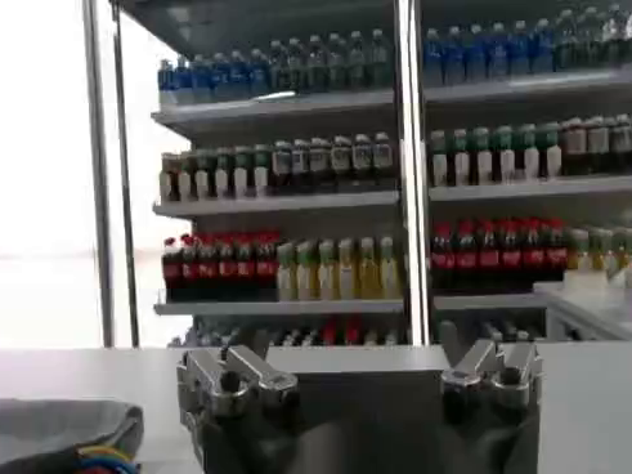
Prompt: What is the distance between the camera and pixel <417, 56> in feet? Answer in a sentence.
Response: It's about 4 feet away.

Prompt: Range to pixel <306, 107> in feet? Tell me briefly.
Response: Estimated at 5 feet.

Prompt: What's the z-distance of pixel <268, 56> from the camera in feet? Tell me briefly.
Response: Estimated at 5 feet.

Prompt: Which has the lower depth value, pixel <133, 183> or pixel <455, 182>? Answer in a sentence.
Response: The nearer one is pixel <455, 182>.

Prompt: How far away does pixel <382, 97> sit from the point where this was shot in feet? Tell me briefly.
Response: Looks like 5 feet.

